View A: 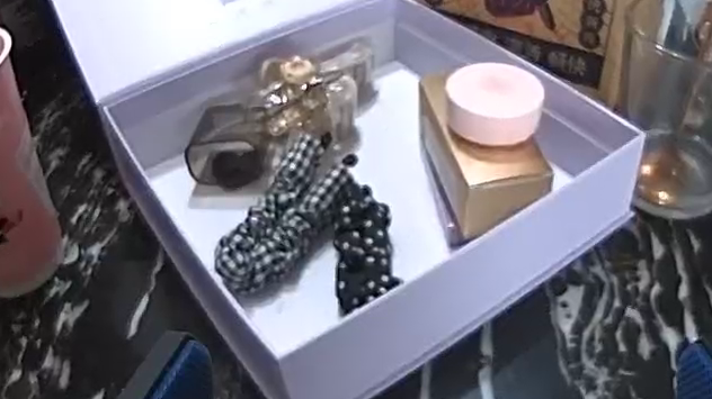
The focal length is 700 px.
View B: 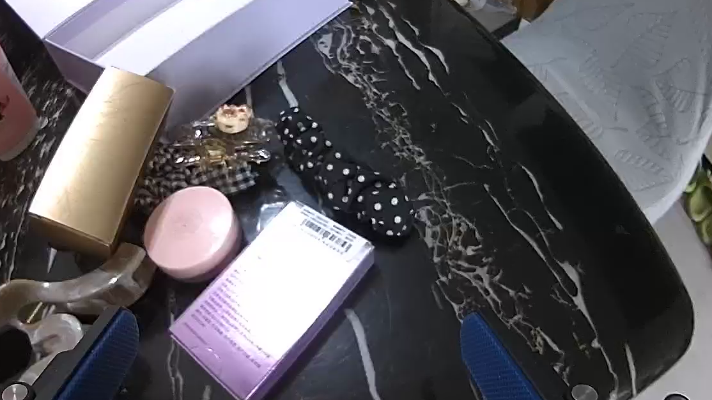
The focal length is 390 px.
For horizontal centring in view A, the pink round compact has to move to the left.
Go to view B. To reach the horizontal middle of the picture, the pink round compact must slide right.
